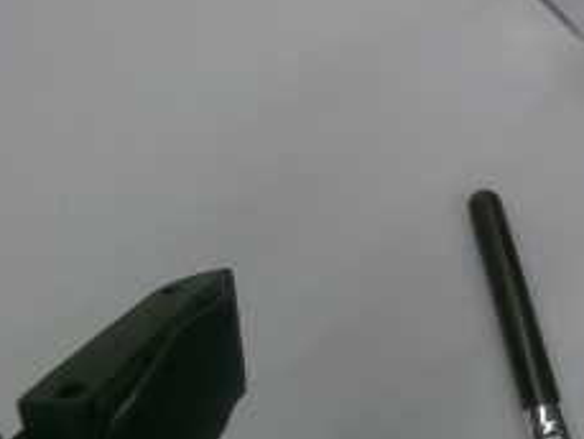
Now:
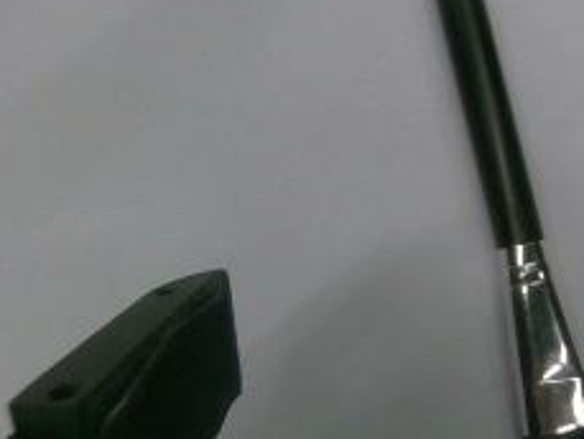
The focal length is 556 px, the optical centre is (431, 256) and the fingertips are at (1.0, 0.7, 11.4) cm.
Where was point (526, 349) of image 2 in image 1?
out of view
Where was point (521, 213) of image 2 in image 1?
[541, 376]
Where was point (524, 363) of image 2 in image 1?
out of view
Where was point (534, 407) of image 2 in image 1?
out of view
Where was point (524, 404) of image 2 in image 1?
out of view
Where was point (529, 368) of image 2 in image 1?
out of view
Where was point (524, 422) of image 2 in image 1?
out of view
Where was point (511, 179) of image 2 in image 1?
[531, 351]
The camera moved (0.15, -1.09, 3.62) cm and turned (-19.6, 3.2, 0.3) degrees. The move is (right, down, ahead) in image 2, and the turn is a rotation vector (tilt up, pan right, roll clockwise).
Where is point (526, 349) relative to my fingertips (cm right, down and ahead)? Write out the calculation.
In image 1: out of view, so can't triangulate
Estimated depth ≈ 13.5 cm
Right of the camera = (x − centre x) × depth / focal length = (526 − 431) × 13.5 / 556 = 2.3 cm
Down from the camera = (y − centre y) × depth / focal length = (349 − 256) × 13.5 / 556 = 2.3 cm
From the fingertips = (right, down, depth) − fingertips = (2.3, 2.3, 13.5) − (1.0, 0.7, 11.4) = (1.3, 1.6, 2.1) cm
Between the fingers? no
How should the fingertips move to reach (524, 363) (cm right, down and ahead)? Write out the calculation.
In image 1: out of view, so can't triangulate
Estimated depth ≈ 13.5 cm
Right of the camera = (x − centre x) × depth / focal length = (524 − 431) × 13.5 / 556 = 2.3 cm
Down from the camera = (y − centre y) × depth / focal length = (363 − 256) × 13.5 / 556 = 2.6 cm
From the fingertips = (right, down, depth) − fingertips = (2.3, 2.6, 13.5) − (1.0, 0.7, 11.4) = (1.3, 1.9, 2.1) cm
Between the fingers? no
